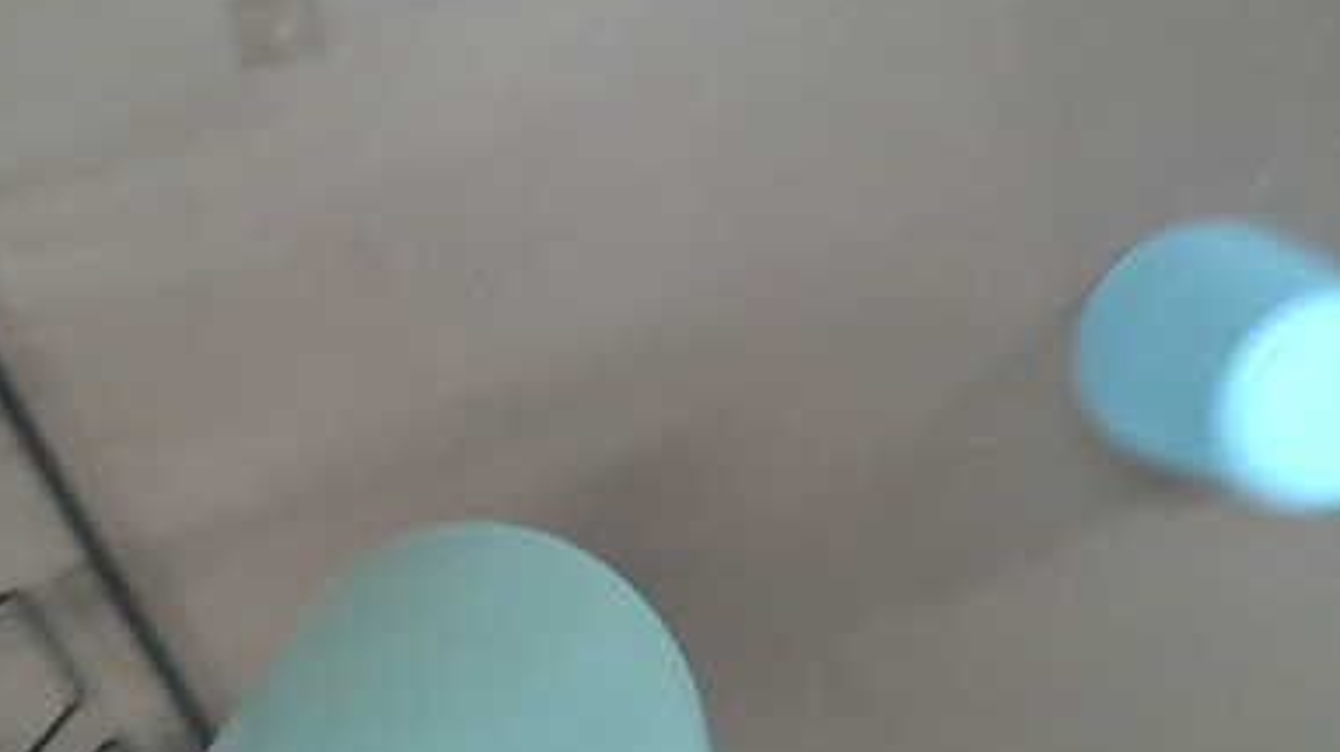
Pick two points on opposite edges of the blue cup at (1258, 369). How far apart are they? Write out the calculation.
Actual size ≈ 7.2 cm
Edge pixels: (1217, 485), (1304, 245)
Size in pixels = sqrt((1304 - 1217)^2 + (485 - 245)^2) = 255 px
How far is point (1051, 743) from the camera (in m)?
0.458
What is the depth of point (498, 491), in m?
0.443
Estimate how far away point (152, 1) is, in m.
0.409
